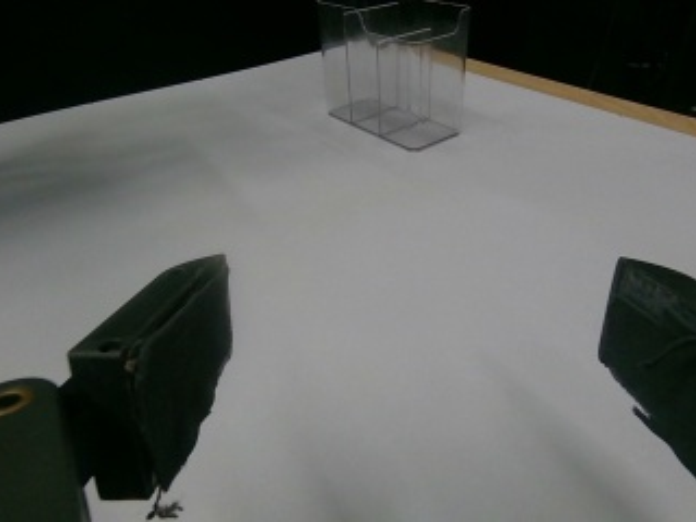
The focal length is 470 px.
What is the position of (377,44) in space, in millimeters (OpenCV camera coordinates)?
(23, -165, 359)

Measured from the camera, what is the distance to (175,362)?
72 millimetres

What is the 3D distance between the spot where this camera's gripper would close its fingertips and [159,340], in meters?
0.060

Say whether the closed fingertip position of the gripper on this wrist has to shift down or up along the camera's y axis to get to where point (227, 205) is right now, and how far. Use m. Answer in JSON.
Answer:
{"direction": "up", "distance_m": 0.046}

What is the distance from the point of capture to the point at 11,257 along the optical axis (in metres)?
0.309

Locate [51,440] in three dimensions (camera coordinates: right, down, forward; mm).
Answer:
(-35, 21, 56)

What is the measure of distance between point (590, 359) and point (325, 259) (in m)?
0.150

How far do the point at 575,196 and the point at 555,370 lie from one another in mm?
158

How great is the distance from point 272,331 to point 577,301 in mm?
156

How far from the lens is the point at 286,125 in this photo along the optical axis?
0.448 meters

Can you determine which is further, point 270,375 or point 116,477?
point 270,375

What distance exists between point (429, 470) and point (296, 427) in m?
0.056

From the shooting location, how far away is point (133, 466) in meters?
0.068

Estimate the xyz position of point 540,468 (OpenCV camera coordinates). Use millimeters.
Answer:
(71, 77, 171)

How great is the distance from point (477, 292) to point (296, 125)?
0.271 m

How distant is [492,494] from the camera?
0.165 metres

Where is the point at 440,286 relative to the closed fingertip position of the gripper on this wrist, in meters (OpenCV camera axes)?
(0.037, 0.007, 0.144)

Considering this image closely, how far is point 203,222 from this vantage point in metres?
0.324

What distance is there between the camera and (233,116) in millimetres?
476

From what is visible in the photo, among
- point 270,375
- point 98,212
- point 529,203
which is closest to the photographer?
point 270,375

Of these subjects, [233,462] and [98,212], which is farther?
[98,212]

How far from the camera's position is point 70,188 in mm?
380

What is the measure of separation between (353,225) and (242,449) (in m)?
0.162

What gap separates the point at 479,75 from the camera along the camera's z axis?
533mm

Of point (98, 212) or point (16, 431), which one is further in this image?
point (98, 212)

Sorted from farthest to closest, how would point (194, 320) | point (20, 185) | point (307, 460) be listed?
point (20, 185), point (307, 460), point (194, 320)

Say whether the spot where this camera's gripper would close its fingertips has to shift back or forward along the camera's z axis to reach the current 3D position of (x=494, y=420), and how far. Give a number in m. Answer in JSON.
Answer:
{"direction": "forward", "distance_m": 0.076}
